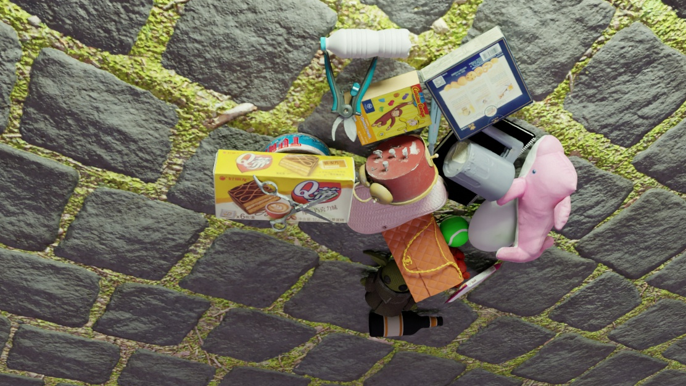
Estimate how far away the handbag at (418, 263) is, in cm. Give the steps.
Edge pixels: (406, 222), (441, 292)
True span across the line of sight ≈ 15.8 cm
Apparent span = √((441 - 406)² + (292 - 222)²) = 78 px
Focal length ≈ 570 px
Distance from the camera = focal length × true span / apparent span = 570 × 15.8 / 78 = 115.5 cm
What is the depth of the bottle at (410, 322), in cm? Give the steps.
Edge pixels: (368, 324), (442, 323)
True span across the line of sight ≈ 18.4 cm
Apparent span = √((442 - 368)² + (324 - 323)²) = 74 px
Distance from the camera = focal length × true span / apparent span = 570 × 18.4 / 74 = 141.7 cm
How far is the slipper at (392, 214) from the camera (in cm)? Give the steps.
Edge pixels: (350, 210), (447, 200)
True span across the line of sight ≈ 18.6 cm
Apparent span = √((447 - 350)² + (210 - 200)²) = 98 px
Distance from the camera = focal length × true span / apparent span = 570 × 18.6 / 98 = 108.2 cm
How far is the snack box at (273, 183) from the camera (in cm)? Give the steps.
Edge pixels: (214, 185), (352, 194)
True span across the line of sight ≈ 23.8 cm
Apparent span = √((352 - 214)² + (194 - 185)²) = 138 px
Distance from the camera = focal length × true span / apparent span = 570 × 23.8 / 138 = 98.3 cm
